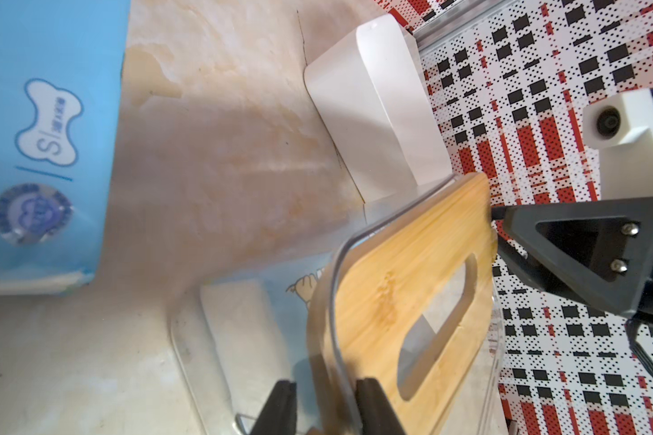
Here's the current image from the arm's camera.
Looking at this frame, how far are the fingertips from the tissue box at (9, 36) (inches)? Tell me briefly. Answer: Around 5.1 inches to the tissue box at (9, 36).
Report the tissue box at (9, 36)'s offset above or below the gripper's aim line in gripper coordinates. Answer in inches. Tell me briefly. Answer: Move 3.7 inches up.
